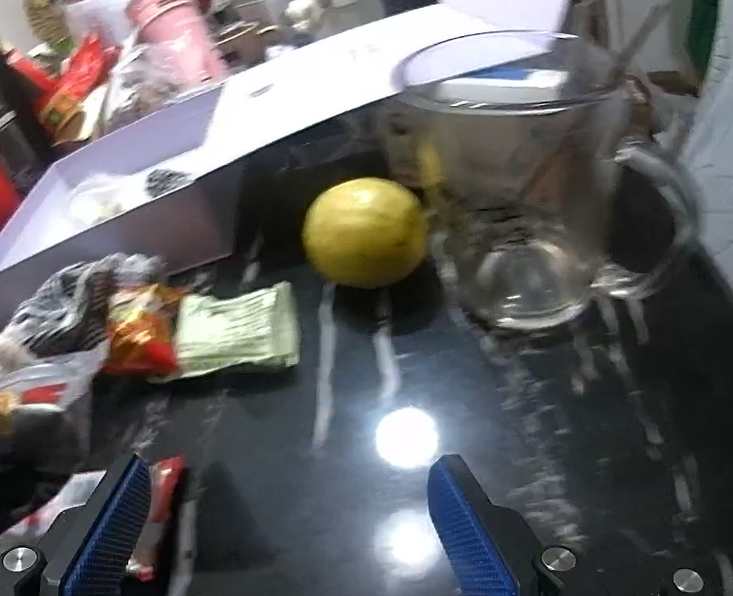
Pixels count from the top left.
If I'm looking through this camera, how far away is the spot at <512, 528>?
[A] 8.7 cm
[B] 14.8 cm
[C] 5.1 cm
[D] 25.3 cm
A
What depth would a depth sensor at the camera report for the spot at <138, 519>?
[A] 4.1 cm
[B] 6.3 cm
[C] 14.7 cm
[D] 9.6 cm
D
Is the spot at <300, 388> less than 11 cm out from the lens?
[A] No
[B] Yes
A
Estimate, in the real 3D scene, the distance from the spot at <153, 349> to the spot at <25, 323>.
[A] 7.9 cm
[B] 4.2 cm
A
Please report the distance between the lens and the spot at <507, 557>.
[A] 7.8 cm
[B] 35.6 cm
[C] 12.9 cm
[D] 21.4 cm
A
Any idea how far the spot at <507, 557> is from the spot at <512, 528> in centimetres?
1.0 cm
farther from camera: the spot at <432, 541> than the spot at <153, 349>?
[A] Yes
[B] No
B
